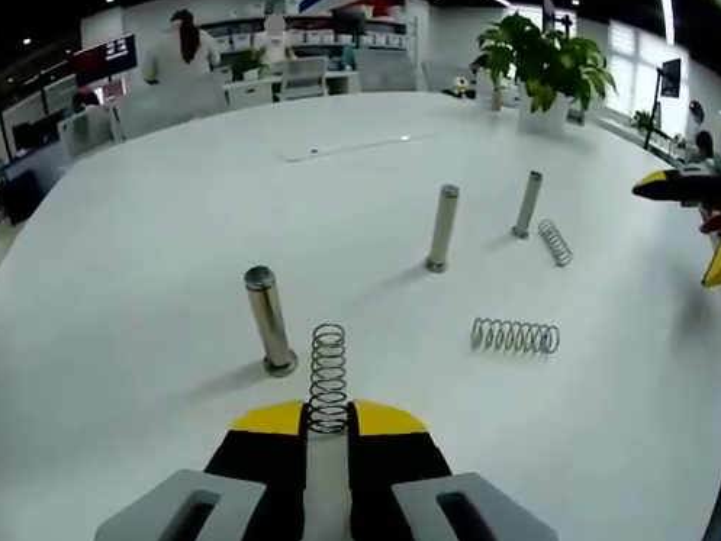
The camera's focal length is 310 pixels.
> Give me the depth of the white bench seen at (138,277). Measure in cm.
19.1
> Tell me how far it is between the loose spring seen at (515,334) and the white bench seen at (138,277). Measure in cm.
26.6
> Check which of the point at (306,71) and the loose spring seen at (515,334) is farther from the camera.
point at (306,71)
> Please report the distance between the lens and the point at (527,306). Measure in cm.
18.0
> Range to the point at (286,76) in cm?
235.2
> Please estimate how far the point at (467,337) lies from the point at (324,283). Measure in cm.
9.4
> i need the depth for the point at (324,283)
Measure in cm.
19.5
